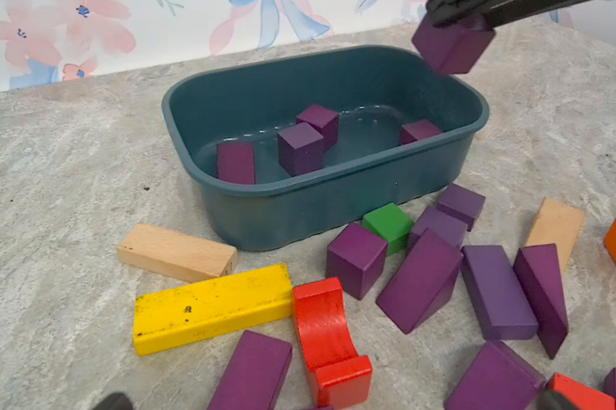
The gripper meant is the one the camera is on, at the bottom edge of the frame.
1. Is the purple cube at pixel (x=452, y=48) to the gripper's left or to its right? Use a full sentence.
Relative to the gripper, the purple cube at pixel (x=452, y=48) is on the right.
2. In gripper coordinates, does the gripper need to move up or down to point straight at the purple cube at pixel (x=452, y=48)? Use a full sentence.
In the tool frame, the vertical direction toward the purple cube at pixel (x=452, y=48) is up.
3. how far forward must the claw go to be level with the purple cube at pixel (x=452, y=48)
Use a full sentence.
For the fingertips to be even with the purple cube at pixel (x=452, y=48), the arm must advance 6.2 inches.
